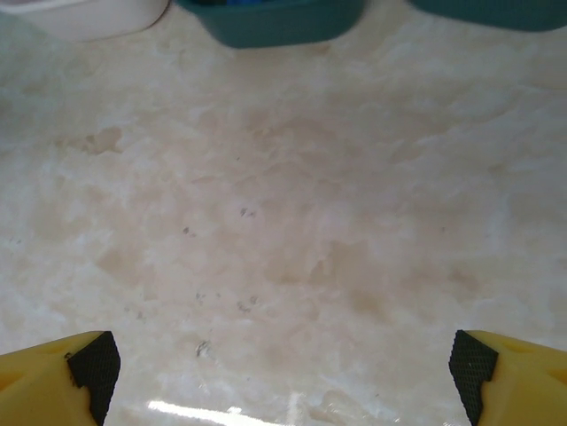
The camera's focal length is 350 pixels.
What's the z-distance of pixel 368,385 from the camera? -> 9.7 inches
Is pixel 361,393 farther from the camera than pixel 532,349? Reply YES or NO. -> YES
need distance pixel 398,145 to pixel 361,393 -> 7.3 inches
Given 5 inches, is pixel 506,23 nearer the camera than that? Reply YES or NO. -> NO
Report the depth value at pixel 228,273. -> 11.1 inches
